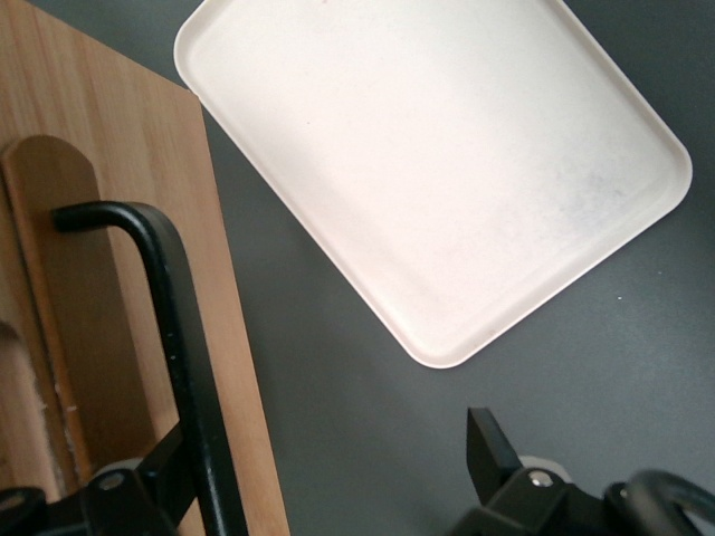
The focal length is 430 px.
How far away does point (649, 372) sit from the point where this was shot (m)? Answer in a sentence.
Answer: Relative to the camera, point (649, 372) sits at a depth of 0.361 meters.
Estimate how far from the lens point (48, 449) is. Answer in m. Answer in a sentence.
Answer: From where the picture was taken, point (48, 449) is about 0.116 meters away.
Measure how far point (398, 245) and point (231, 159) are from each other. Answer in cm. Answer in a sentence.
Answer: The straight-line distance between point (398, 245) and point (231, 159) is 17.1 centimeters.
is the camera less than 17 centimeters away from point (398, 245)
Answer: No.
